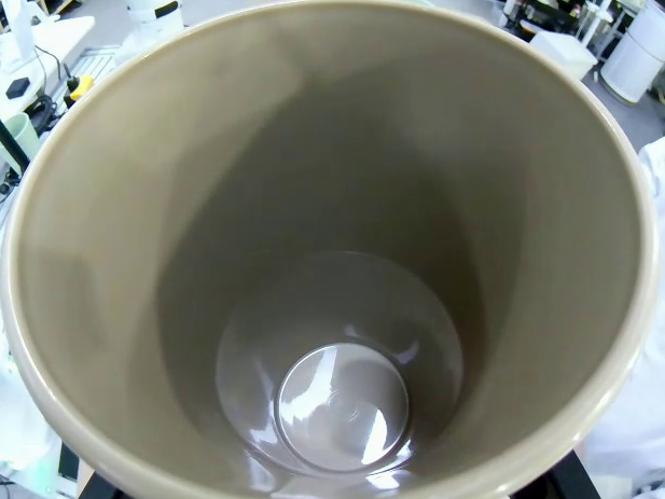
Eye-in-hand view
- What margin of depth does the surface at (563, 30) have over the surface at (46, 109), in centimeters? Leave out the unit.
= 154.8
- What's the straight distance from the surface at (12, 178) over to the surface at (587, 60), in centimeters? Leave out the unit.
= 289.2
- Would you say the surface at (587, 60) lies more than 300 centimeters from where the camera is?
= no
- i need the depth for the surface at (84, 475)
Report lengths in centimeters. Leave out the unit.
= 31.4
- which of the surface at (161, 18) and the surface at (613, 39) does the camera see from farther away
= surface at (613, 39)
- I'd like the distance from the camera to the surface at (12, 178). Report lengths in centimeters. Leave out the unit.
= 58.6
